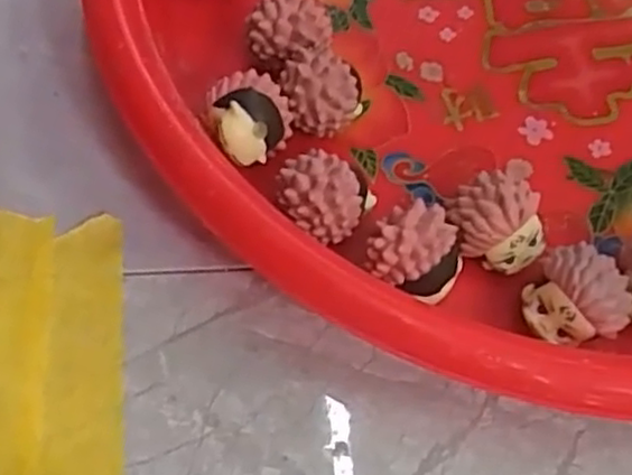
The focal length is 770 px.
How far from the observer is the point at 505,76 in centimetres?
19.5

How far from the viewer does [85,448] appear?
152 mm

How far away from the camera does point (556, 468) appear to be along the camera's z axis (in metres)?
0.156

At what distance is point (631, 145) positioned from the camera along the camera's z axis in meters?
0.189

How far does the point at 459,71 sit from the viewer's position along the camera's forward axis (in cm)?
19.4

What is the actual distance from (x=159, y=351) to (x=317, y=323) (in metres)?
0.034

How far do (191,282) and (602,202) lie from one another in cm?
9.6

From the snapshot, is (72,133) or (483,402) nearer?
(483,402)

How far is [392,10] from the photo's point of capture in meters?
0.202

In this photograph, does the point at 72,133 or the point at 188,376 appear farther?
the point at 72,133

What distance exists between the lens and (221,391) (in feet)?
0.518

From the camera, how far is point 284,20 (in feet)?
0.578

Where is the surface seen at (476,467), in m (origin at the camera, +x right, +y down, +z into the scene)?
(0.032, 0.046, 0.156)

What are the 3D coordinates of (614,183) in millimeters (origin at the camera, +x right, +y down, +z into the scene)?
(70, -13, 183)

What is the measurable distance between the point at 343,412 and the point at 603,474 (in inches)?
2.10

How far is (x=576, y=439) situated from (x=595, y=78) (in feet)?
0.299

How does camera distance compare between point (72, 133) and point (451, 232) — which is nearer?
point (451, 232)

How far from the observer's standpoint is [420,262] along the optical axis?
15.3 centimetres

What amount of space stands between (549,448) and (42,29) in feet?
0.507

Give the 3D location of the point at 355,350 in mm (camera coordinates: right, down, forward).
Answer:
(8, 24, 163)

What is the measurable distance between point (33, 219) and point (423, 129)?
93mm
